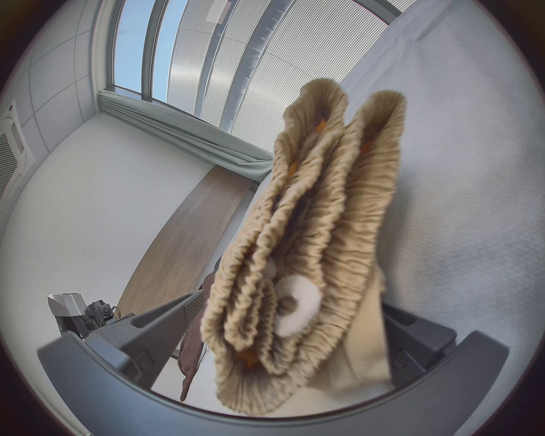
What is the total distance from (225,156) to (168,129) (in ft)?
2.032

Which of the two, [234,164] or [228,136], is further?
[234,164]

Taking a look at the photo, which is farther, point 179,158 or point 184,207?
point 179,158

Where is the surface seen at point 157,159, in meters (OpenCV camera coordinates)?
(-1.064, -0.550, 1.093)

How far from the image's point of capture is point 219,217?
1085 mm

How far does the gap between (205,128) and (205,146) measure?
0.156 m

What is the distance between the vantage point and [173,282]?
29.70 inches

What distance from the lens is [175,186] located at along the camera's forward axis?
106.4 centimetres

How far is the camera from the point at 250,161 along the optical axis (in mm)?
1163

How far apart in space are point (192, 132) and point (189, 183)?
430 mm

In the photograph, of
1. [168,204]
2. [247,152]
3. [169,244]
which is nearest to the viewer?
[169,244]

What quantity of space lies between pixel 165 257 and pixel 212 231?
367 mm

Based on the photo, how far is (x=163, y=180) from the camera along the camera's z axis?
103.9 centimetres

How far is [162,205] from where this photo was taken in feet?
3.145

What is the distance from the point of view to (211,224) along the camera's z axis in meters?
1.032

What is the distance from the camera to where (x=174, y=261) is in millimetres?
819

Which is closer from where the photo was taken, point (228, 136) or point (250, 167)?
point (228, 136)

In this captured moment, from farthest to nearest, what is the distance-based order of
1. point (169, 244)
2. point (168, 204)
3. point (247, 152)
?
point (247, 152) → point (168, 204) → point (169, 244)

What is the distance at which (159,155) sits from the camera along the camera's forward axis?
111.5 cm

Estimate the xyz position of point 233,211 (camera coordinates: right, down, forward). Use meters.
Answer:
(-0.308, -0.057, 1.150)

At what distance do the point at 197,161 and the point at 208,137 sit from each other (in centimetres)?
29.7

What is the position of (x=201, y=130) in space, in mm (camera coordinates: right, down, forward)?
(-578, -716, 1022)

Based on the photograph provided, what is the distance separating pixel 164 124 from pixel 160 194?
0.676 metres
